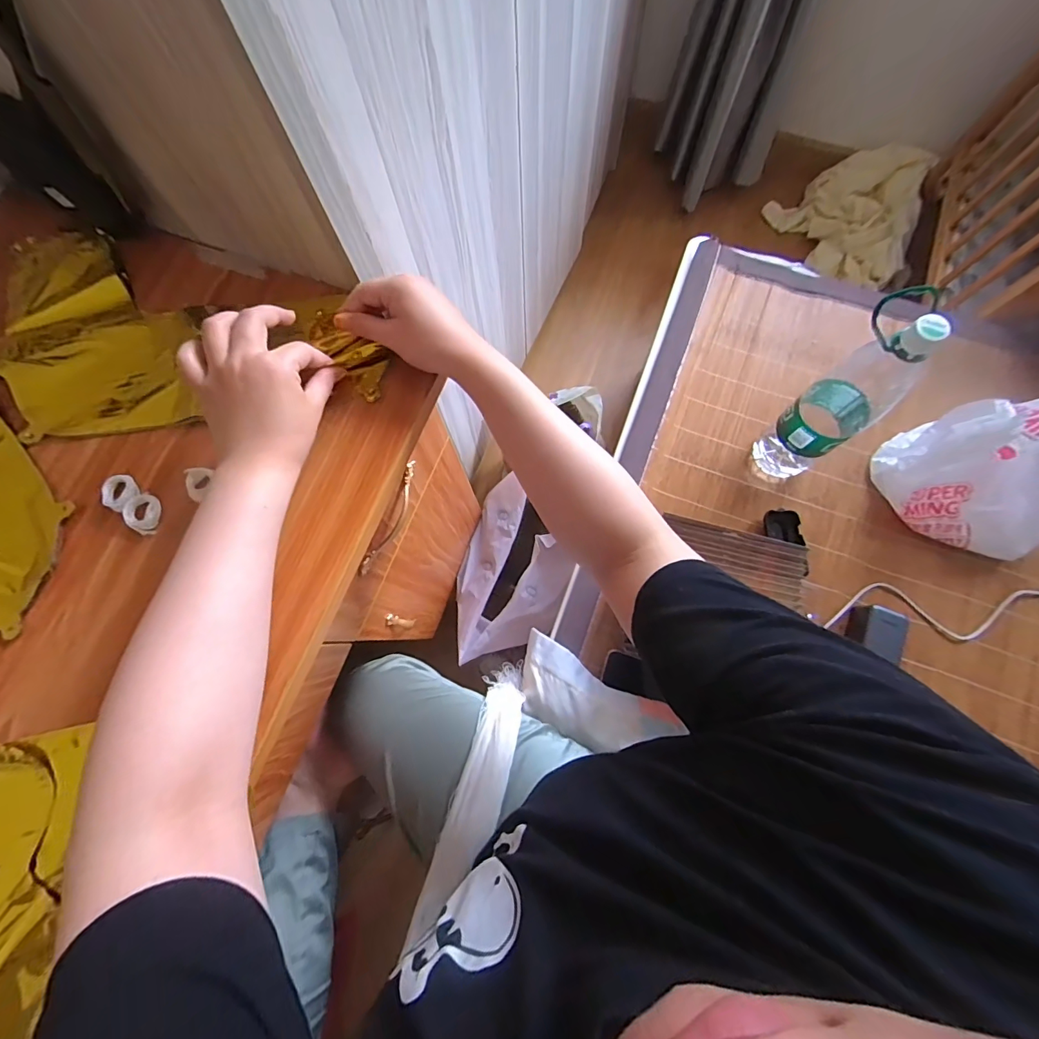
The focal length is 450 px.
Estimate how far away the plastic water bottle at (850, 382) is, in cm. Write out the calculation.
Endpoints: (937, 289), (767, 480)
Actual size ~ 34.7 cm
Apparent size = sqrt((937 - 767)**2 + (480 - 289)**2) = 256 px
Distance = focal length * actual size / apparent size = 450 * 34.7 / 256 = 61.0 cm
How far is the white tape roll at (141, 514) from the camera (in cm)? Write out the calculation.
Endpoints: (143, 492), (142, 536)
Actual size ~ 3.9 cm
Apparent size = sqrt((143 - 142)**2 + (536 - 492)**2) = 44 px
Distance = focal length * actual size / apparent size = 450 * 3.9 / 44 = 39.9 cm
